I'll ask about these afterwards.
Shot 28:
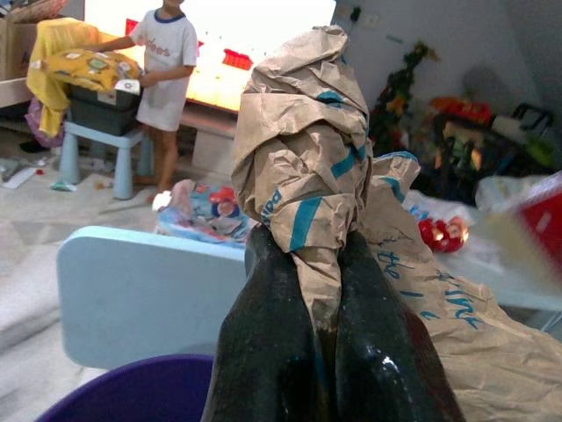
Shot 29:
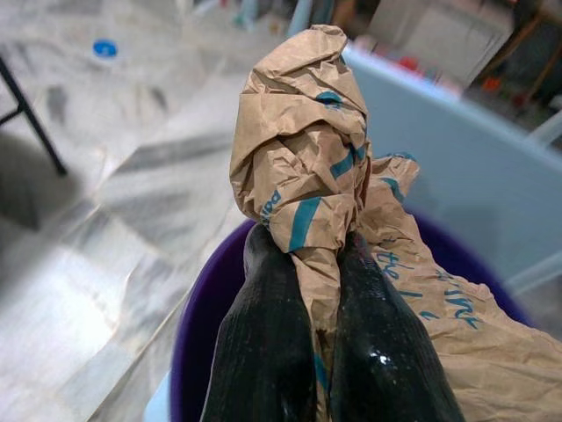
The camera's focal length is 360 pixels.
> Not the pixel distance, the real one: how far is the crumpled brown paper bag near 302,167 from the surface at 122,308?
30.7 inches
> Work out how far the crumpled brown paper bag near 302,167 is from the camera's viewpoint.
3.1 inches
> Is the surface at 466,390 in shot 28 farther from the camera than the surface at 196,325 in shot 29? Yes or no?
no
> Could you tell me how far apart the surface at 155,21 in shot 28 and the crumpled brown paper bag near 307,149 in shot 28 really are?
59.3 inches
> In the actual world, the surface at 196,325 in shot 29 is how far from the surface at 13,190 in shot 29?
33.8 inches
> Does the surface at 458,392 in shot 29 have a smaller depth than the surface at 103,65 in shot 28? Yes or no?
yes
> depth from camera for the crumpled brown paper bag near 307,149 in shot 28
3.3 inches
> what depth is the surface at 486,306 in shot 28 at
4.3 inches
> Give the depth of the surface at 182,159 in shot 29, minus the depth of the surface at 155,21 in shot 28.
-13.3 inches
